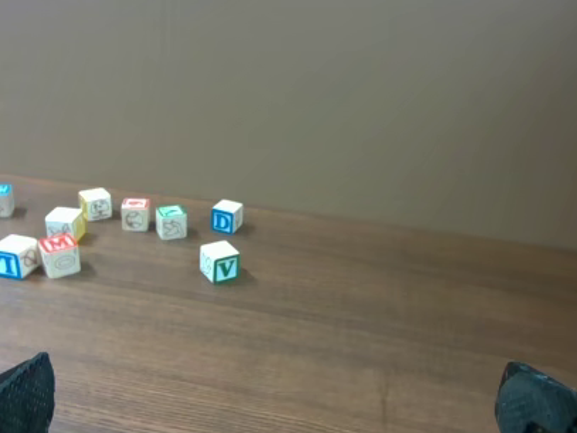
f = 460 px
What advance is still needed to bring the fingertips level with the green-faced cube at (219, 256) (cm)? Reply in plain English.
The green-faced cube at (219, 256) is 32.4 centimeters ahead.
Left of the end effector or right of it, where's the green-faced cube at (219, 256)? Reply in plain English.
That's left.
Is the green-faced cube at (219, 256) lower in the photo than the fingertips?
No.
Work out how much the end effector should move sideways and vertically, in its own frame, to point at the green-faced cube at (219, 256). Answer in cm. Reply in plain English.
You'd move 5.9 centimeters to the left and 15.5 centimeters down.
